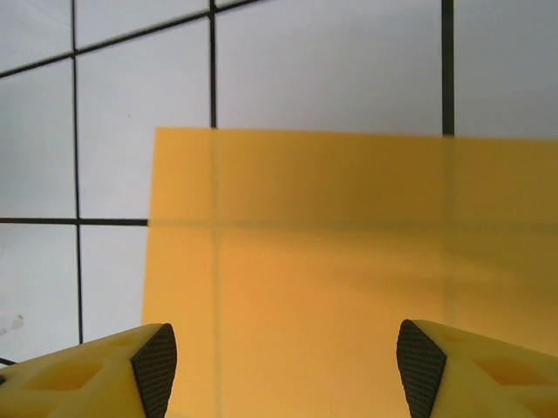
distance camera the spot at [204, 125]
16.4 centimetres.

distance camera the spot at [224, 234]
16.1 centimetres.

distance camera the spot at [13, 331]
23.7 centimetres.

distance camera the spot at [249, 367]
15.7 centimetres.

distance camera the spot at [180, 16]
16.9 centimetres.

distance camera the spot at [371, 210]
13.3 centimetres.

